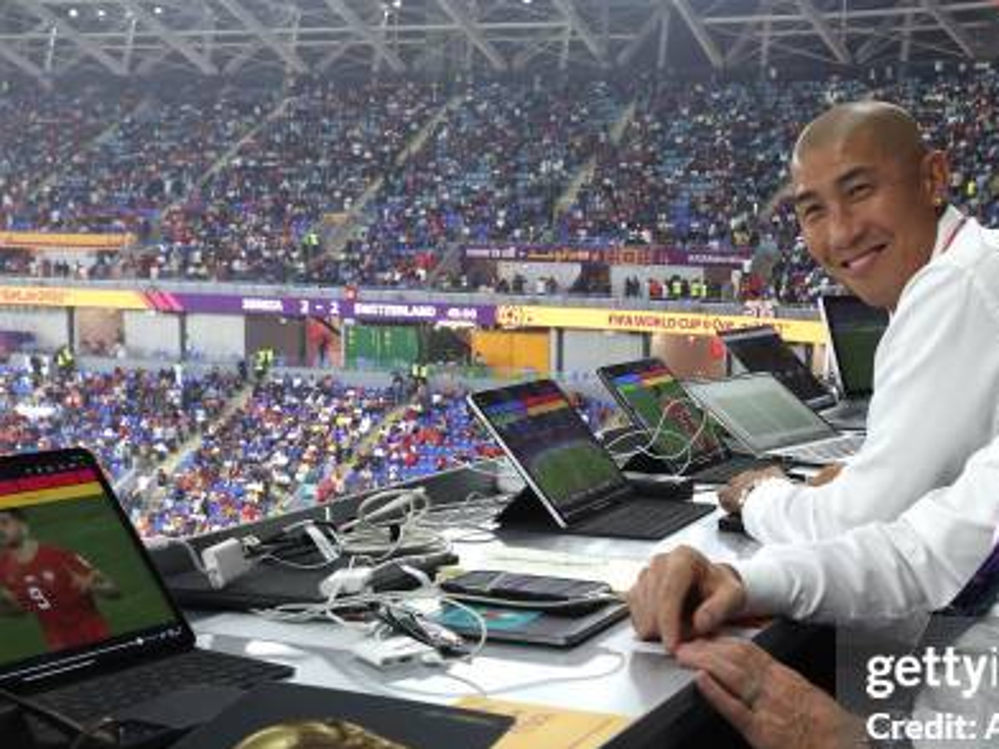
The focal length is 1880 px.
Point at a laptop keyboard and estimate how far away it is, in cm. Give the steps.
Location: (159, 681)
Opposite edges: (42, 701), (289, 666)
Apparent span = √((289 - 42)² + (701 - 666)²) = 249 px
Physical span ≈ 18.5 cm
Distance from the camera = focal length · physical span / apparent span = 1880 · 18.5 / 249 = 139.7 cm
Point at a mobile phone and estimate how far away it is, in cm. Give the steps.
Location: (528, 592)
Opposite edges: (442, 584), (612, 597)
Apparent span = √((612 - 442)² + (597 - 584)²) = 170 px
Physical span ≈ 14.7 cm
Distance from the camera = focal length · physical span / apparent span = 1880 · 14.7 / 170 = 162.6 cm
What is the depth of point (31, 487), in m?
1.457
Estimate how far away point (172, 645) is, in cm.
148.1
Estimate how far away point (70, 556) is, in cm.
145.0
